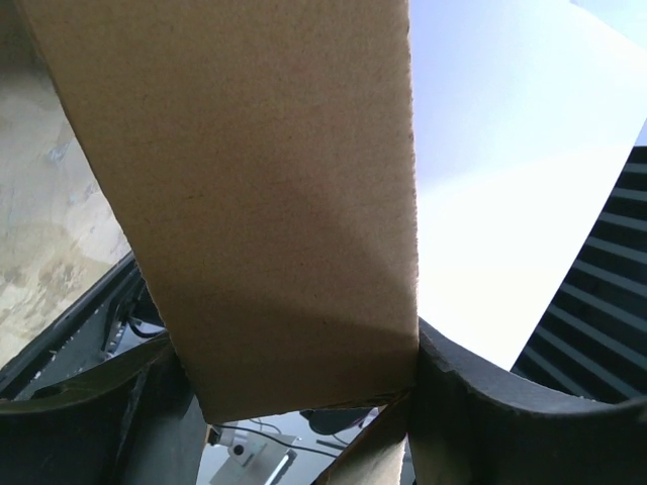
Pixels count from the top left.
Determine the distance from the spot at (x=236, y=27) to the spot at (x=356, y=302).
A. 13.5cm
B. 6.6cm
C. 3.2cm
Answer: B
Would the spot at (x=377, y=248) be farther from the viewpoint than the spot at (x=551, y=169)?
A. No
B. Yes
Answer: A
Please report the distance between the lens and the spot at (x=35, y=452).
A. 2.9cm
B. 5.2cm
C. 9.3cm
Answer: B
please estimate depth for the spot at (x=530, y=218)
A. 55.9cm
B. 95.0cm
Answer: B
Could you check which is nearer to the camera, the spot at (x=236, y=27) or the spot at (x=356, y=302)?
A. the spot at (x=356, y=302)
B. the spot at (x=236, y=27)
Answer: B
